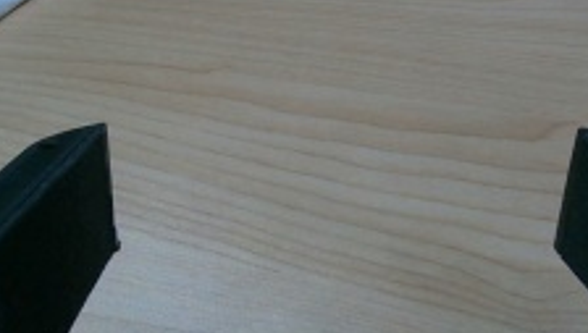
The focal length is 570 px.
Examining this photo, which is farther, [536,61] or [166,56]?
[166,56]

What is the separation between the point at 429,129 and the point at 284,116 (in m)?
0.051

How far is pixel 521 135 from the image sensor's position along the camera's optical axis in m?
0.190

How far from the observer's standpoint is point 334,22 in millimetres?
254

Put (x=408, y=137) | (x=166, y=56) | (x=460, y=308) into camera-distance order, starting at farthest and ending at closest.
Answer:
(x=166, y=56)
(x=408, y=137)
(x=460, y=308)

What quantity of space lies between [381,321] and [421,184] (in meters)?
0.049

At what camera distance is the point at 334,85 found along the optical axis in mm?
218

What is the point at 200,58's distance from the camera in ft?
0.789

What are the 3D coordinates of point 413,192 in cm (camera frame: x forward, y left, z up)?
(17.5, -3.6, -0.8)

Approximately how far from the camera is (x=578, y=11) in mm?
246

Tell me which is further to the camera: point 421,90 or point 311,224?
point 421,90

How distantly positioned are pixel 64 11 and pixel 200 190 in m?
0.159

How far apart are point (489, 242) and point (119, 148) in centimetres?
12.5

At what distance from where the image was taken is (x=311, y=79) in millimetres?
222

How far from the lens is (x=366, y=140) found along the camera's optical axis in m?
0.194

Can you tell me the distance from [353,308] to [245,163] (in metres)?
0.064

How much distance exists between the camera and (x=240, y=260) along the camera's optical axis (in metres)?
0.161

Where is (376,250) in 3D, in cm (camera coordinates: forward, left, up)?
(16.0, -2.3, -2.3)

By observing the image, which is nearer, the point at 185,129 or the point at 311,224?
the point at 311,224

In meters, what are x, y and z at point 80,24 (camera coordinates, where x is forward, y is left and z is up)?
(0.272, 0.105, 0.069)

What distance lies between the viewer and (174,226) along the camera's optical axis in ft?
0.563

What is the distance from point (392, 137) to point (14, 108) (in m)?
0.148

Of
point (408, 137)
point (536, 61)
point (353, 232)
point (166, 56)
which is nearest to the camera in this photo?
point (353, 232)
